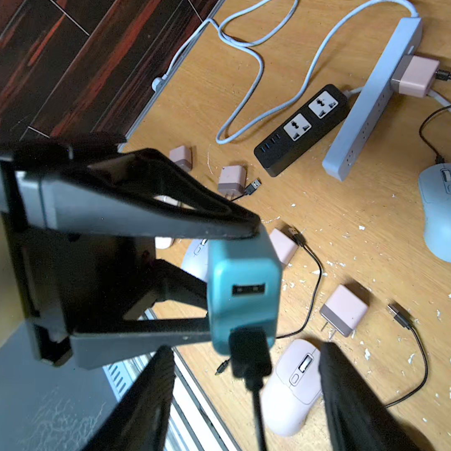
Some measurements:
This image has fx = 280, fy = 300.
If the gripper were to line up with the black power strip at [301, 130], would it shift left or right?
Right.
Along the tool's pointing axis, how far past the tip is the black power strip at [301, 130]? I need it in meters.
~0.371m.
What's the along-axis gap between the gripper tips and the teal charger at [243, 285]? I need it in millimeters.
~16mm.
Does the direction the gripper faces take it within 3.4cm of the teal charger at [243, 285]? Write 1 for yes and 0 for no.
1
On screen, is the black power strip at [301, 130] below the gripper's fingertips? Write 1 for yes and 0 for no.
0.
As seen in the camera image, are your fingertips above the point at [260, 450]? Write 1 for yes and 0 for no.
1.
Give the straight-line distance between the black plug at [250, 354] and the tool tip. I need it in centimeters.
~0.3cm.
